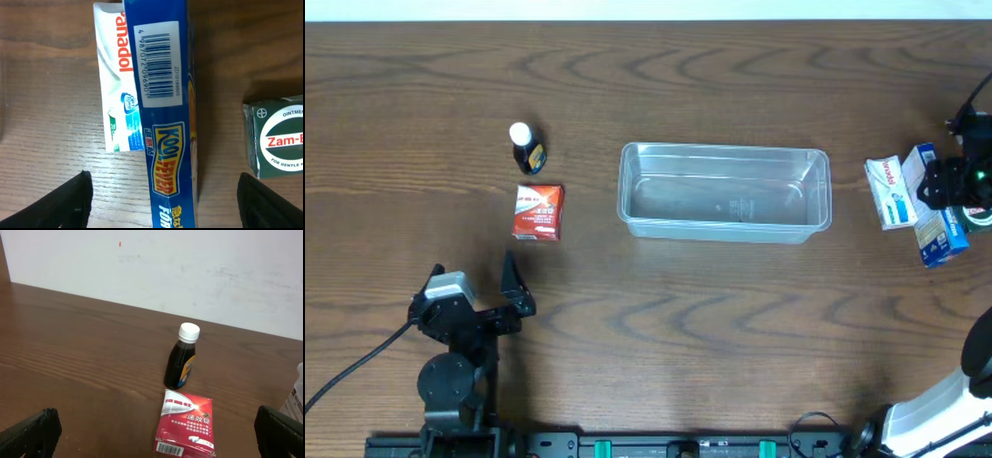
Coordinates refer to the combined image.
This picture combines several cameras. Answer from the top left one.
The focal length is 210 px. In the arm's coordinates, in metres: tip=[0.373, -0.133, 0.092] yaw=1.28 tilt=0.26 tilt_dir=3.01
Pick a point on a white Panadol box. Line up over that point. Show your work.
White Panadol box: pixel (115, 82)
Where the gripper would land: (164, 188)
Offset right in the picture ≈ -0.043 m
Offset up in the picture ≈ 0.046 m
Picture right, in the arm's axes = (cos(yaw), sin(yaw)) = (cos(1.28), sin(1.28)) = (0.287, 0.958)
Picture up, in the arm's axes = (-sin(yaw), cos(yaw)) = (-0.958, 0.287)
Move = offset right × picture right + offset up × picture up = -0.043 × (0.287, 0.958) + 0.046 × (-0.958, 0.287) = (-0.056, -0.028) m
Target = tip + move = (0.373, -0.133) + (-0.056, -0.028) = (0.317, -0.161) m
Length of the move = √((-0.056)² + (-0.028)²) = 0.063 m
Lined up to begin with (within 0.02 m)? 0.063 ≥ 0.02, so no
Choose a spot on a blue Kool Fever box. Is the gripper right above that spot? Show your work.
Blue Kool Fever box: pixel (167, 95)
Where the gripper would land: (164, 188)
Offset right in the picture ≈ 0.001 m
Offset up in the picture ≈ 0.043 m
Picture right, in the arm's axes = (cos(yaw), sin(yaw)) = (cos(1.28), sin(1.28)) = (0.287, 0.958)
Picture up, in the arm's axes = (-sin(yaw), cos(yaw)) = (-0.958, 0.287)
Move = offset right × picture right + offset up × picture up = 0.001 × (0.287, 0.958) + 0.043 × (-0.958, 0.287) = (-0.041, 0.013) m
Target = tip + move = (0.373, -0.133) + (-0.041, 0.013) = (0.332, -0.120) m
Length of the move = √((-0.041)² + 0.013²) = 0.043 m
Lined up (within 0.02 m)? 0.043 ≥ 0.02, so no
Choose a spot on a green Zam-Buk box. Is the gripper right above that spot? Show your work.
Green Zam-Buk box: pixel (290, 137)
Where the gripper would land: (164, 188)
Offset right in the picture ≈ 0.097 m
Offset up in the picture ≈ 0.004 m
Picture right, in the arm's axes = (cos(yaw), sin(yaw)) = (cos(1.28), sin(1.28)) = (0.287, 0.958)
Picture up, in the arm's axes = (-sin(yaw), cos(yaw)) = (-0.958, 0.287)
Move = offset right × picture right + offset up × picture up = 0.097 × (0.287, 0.958) + 0.004 × (-0.958, 0.287) = (0.024, 0.094) m
Target = tip + move = (0.373, -0.133) + (0.024, 0.094) = (0.397, -0.039) m
Length of the move = √(0.024² + 0.094²) = 0.097 m
Lined up (within 0.02 m)? 0.097 ≥ 0.02, so no
